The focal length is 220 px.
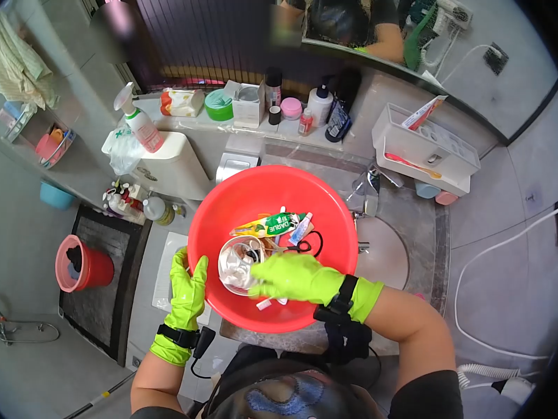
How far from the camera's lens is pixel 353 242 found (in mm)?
427

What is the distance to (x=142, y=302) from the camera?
112.4 centimetres

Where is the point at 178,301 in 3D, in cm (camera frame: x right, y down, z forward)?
(-18.8, 17.7, 34.9)

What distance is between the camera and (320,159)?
0.599 metres

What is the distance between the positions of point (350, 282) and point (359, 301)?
3.5 cm

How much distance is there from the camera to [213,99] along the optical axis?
1.803 feet

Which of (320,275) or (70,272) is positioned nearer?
(320,275)

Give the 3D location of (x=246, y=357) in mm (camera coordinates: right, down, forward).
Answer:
(-88, 447, 528)

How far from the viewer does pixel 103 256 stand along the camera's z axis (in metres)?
1.162

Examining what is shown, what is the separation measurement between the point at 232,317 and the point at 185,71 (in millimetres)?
1043

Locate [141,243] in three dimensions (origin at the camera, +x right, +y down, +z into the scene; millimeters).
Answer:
(-934, 241, 1240)

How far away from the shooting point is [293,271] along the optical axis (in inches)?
13.32

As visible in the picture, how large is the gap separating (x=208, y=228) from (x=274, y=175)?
0.204m

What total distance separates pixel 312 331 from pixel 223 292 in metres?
0.255

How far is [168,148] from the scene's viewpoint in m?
0.569

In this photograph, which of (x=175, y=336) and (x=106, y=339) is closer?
(x=175, y=336)

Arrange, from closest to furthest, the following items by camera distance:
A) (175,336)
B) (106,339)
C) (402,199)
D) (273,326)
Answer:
1. (175,336)
2. (273,326)
3. (402,199)
4. (106,339)

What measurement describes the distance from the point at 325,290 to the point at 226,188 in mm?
299

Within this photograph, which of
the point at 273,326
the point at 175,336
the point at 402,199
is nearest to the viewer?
the point at 175,336

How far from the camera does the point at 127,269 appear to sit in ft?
3.853

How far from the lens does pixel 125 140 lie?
54.4cm

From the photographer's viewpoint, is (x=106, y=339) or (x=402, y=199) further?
(x=106, y=339)

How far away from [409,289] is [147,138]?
0.874 m
